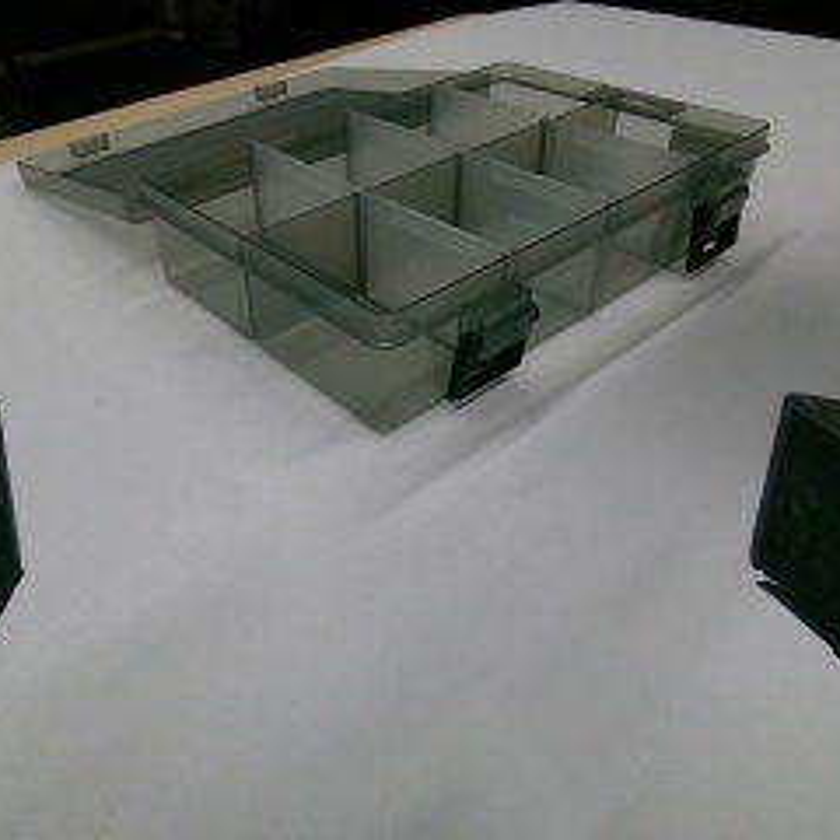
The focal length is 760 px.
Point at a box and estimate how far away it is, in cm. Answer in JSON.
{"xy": [386, 376], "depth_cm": 21.1}
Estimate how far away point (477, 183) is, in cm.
27.1
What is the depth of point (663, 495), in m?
0.195
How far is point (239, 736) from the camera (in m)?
0.151
